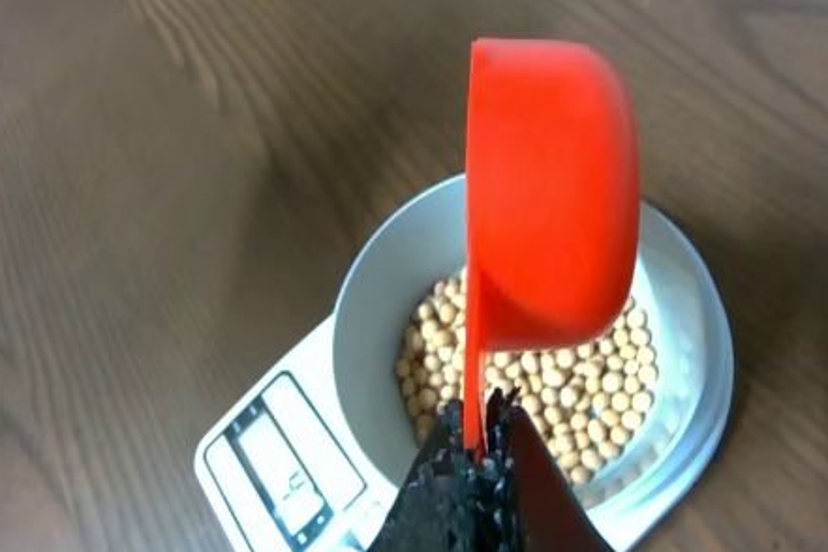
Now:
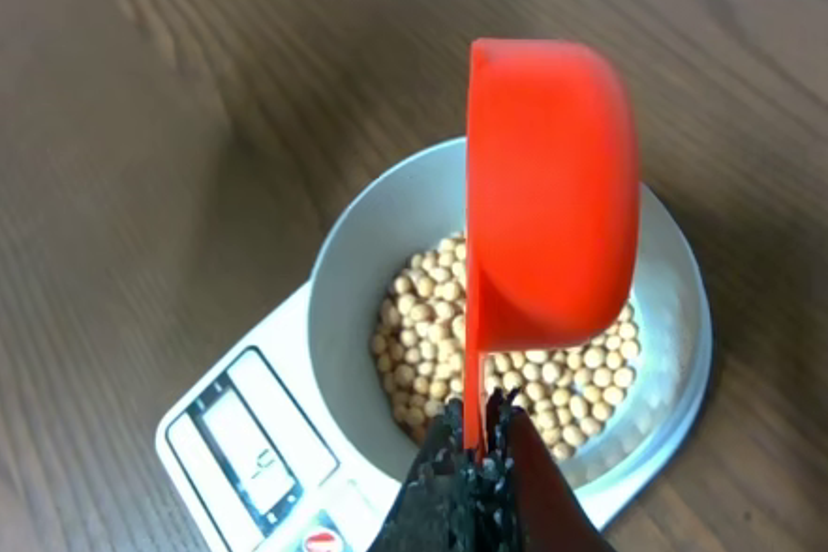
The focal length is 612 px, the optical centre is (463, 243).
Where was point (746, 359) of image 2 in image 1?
[770, 384]
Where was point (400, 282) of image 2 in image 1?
[424, 308]
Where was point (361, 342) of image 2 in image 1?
[386, 367]
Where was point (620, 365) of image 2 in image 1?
[638, 389]
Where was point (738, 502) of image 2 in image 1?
[765, 530]
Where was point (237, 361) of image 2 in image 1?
[271, 385]
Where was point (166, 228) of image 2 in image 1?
[208, 259]
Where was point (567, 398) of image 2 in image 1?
[586, 422]
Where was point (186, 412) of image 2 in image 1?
[223, 434]
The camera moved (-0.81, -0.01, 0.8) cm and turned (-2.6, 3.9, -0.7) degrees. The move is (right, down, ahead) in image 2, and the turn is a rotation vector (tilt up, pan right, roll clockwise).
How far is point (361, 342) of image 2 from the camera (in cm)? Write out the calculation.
Same point in image 1: (386, 367)
Lens distortion: small
With the camera's turn undone = (386, 367) rotated by (2.6, -3.9, 0.7) degrees = (343, 338)
Disparity in x = 343 − 361 = -18 px
Pixels from centre = 343 − 463 = -120 px
Depth = (focal length × move right − pixels from centre × move ahead) / disparity = (612 × (-0.81) − (-120) × 0.8) / (-18) = (-495.72 − (-96)) / (-18) = -399.72 / (-18) = 22.2 cm
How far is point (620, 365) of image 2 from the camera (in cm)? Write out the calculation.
Same point in image 1: (638, 389)
Lens distortion: small
With the camera's turn undone = (638, 389) rotated by (2.6, -3.9, 0.7) degrees = (591, 360)
Disparity in x = 591 − 620 = -29 px
Pixels from centre = 591 − 463 = 128 px
Depth = (focal length × move right − pixels from centre × move ahead) / disparity = (612 × (-0.81) − 128 × 0.8) / (-29) = (-495.72 − 102.4) / (-29) = -598.12 / (-29) = 20.6 cm
